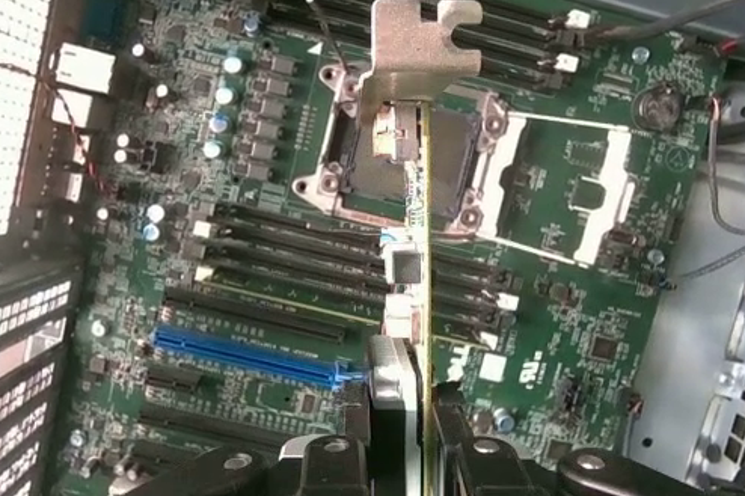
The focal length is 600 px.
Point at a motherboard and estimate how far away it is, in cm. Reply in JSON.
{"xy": [243, 210], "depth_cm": 28.8}
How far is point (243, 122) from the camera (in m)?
0.287
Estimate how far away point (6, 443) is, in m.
0.253
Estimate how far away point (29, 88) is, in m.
0.245
